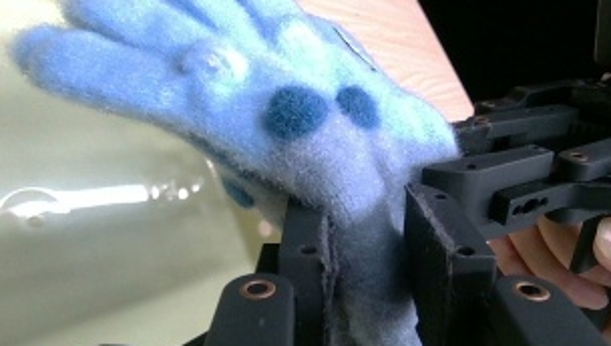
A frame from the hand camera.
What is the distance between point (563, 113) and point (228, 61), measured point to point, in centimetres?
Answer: Close to 13.5 cm.
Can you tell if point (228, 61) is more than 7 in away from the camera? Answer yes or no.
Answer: No
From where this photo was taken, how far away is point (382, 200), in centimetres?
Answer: 9.6 cm, roughly.
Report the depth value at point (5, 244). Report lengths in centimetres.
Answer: About 17.2 cm from the camera.
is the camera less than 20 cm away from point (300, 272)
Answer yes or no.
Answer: Yes
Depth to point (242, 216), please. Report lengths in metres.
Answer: Around 0.246 m.
